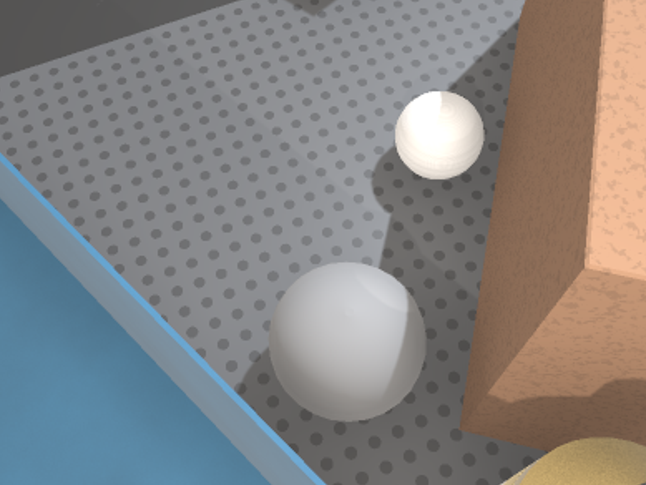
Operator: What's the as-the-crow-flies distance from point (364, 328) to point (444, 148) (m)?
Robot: 0.11
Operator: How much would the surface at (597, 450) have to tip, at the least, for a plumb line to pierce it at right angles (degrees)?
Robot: 56
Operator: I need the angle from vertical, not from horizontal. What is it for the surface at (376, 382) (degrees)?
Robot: 38
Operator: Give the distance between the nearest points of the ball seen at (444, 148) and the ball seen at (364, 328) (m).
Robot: 0.07
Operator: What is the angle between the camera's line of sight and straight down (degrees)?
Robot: 26
